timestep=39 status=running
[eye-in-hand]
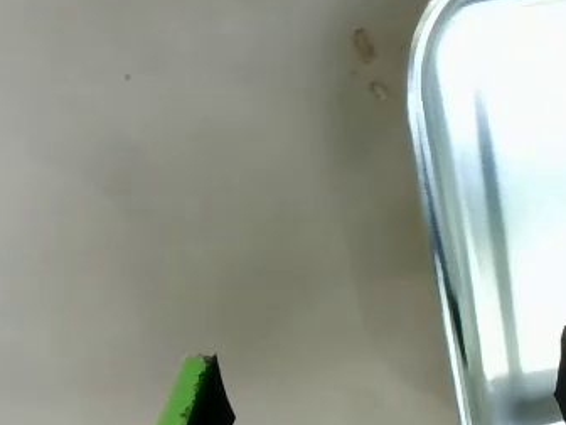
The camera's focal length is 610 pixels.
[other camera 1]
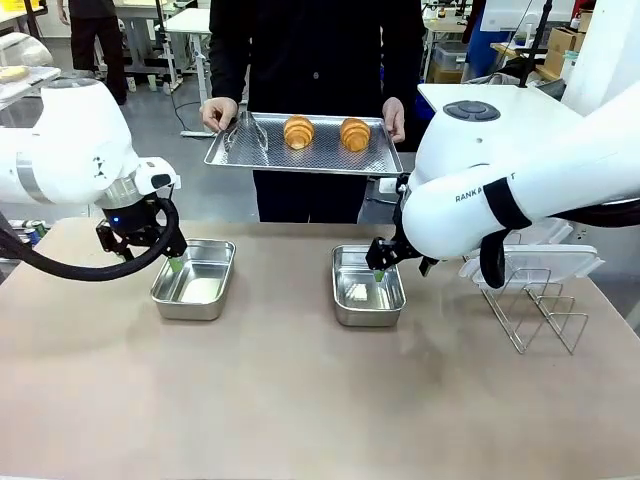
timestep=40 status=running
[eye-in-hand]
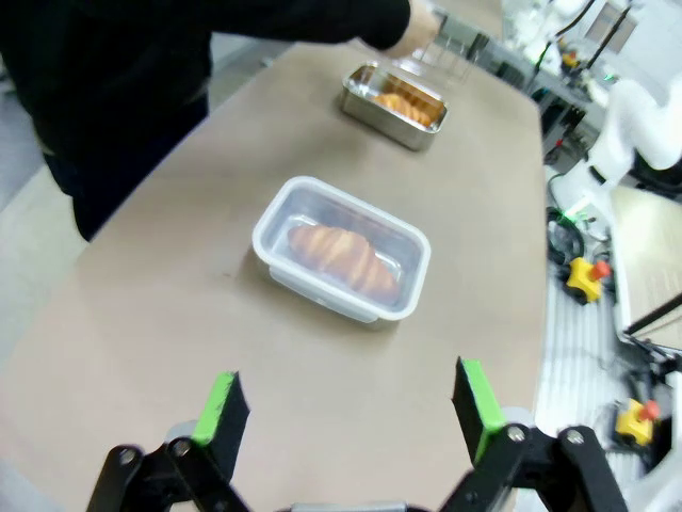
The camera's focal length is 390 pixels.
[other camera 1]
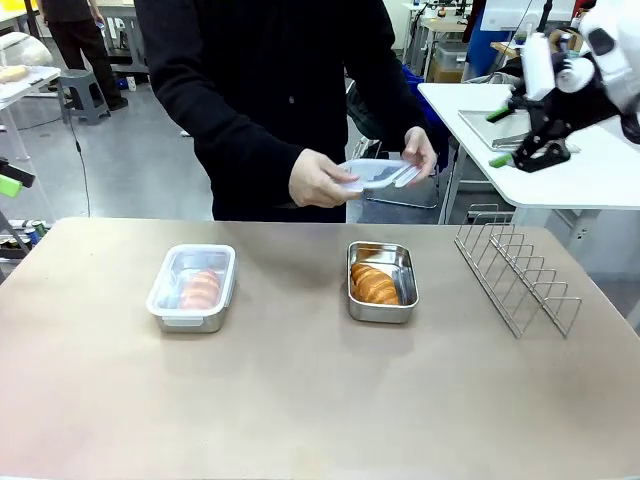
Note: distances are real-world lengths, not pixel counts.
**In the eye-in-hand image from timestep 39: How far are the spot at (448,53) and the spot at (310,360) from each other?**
That's roughly 11.3 centimeters.

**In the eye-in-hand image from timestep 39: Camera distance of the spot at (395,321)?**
It's roughly 20.2 centimeters from the lens.

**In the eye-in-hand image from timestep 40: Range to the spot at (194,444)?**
The spot at (194,444) sits about 9.4 centimeters away.

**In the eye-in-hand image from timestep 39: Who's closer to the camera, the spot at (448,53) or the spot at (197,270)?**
The spot at (448,53), by the look of it.

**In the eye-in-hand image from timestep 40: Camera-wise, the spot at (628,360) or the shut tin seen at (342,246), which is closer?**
The nearer one is the shut tin seen at (342,246).

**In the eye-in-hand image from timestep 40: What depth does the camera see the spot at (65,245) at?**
About 122.3 centimeters from the camera.

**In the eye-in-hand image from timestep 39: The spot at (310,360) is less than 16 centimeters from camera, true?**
No

